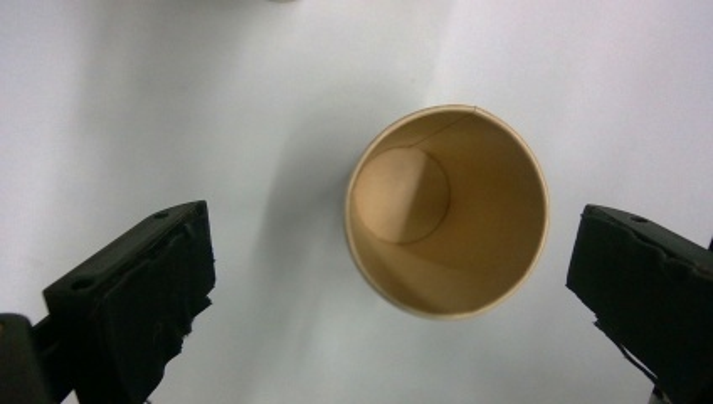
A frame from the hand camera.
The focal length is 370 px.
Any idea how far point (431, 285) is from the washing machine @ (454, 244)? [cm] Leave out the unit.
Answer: Not in the image
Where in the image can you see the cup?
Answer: (448, 209)
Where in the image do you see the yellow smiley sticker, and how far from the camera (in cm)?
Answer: Can't see any yellow smiley sticker
